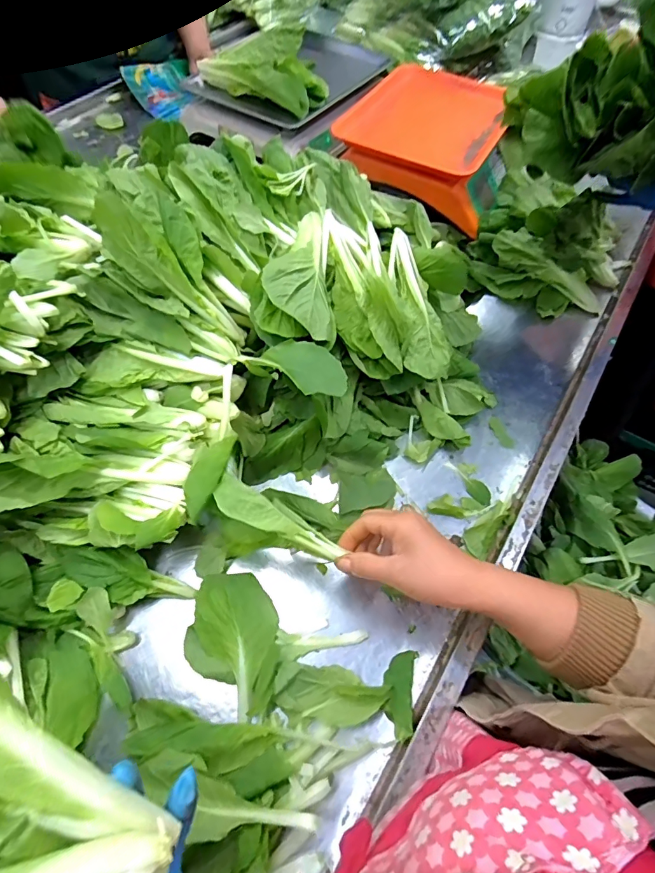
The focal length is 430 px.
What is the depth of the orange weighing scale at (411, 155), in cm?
69.1
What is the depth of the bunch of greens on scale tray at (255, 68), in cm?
67.8
